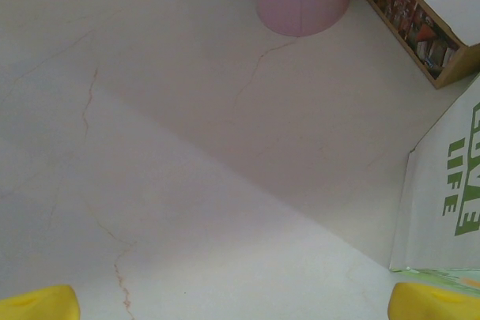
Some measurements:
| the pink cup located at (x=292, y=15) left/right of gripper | right |
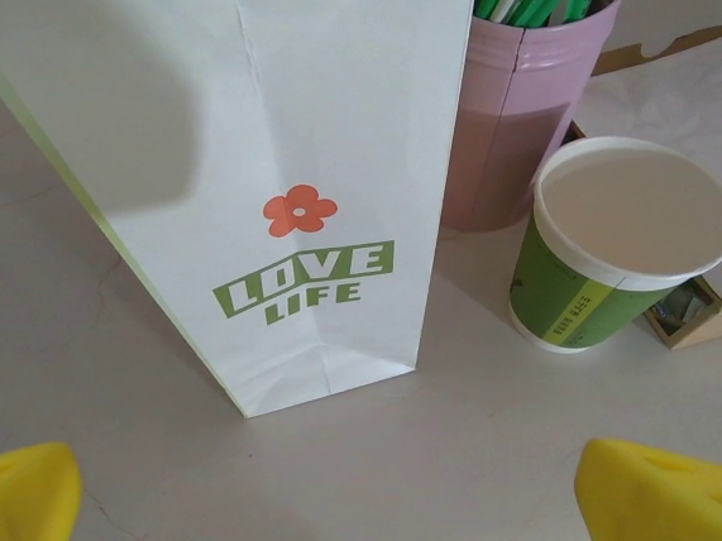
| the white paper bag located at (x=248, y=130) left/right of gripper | left |
